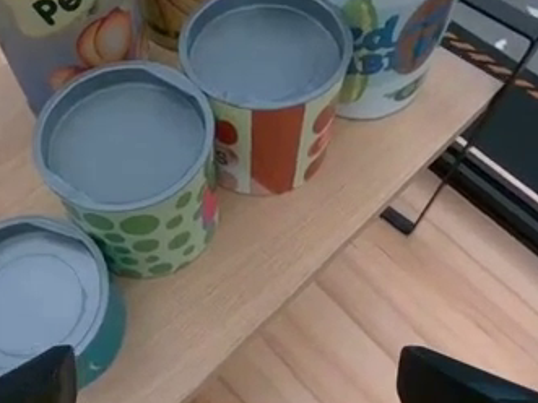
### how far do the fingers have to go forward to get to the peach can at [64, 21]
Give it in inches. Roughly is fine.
5 in

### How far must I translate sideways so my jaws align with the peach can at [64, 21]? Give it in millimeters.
left 59 mm

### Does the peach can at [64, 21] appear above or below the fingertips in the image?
above

